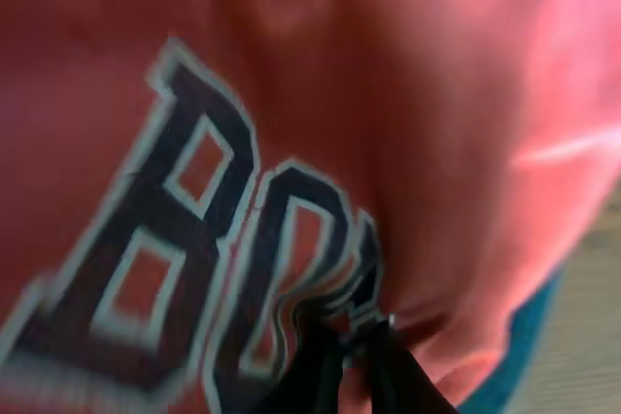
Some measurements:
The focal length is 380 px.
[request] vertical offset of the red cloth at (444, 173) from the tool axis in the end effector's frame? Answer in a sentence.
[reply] Seen from the wrist camera, the red cloth at (444, 173) sits off the gripper axis vertically, at 0.9 centimeters up.
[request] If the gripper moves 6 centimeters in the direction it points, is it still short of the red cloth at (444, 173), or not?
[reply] yes
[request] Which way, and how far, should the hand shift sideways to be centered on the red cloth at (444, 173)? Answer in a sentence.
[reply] I need to move sideways to line up with the red cloth at (444, 173), and the move is 4.3 centimeters to the right.
